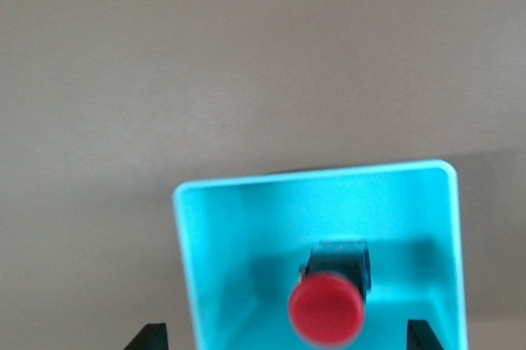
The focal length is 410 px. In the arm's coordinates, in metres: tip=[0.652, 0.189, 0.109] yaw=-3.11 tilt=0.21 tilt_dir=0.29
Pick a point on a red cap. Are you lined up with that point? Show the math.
Red cap: pixel (327, 308)
Going straight down, the gripper lands at: (306, 298)
Gap right in the image ≈ 0.010 m
Gap up in the image ≈ -0.004 m
Image right, in the arm's axes = (cos(yaw), sin(yaw)) = (cos(-3.11), sin(-3.11)) = (-1.000, -0.032)
Image up, in the arm's axes = (-sin(yaw), cos(yaw)) = (0.032, -1.000)
Move = gap right × image right + gap up × image up = 0.010 × (-1.000, -0.032) + (-0.004) × (0.032, -1.000) = (-0.010, 0.004) m
New position = tip + move = (0.652, 0.189) + (-0.010, 0.004) = (0.642, 0.193) m
Length of the move = √((-0.010)² + 0.004²) = 0.011 m
Lined up (within 0.02 m)? 0.011 < 0.02, so yes
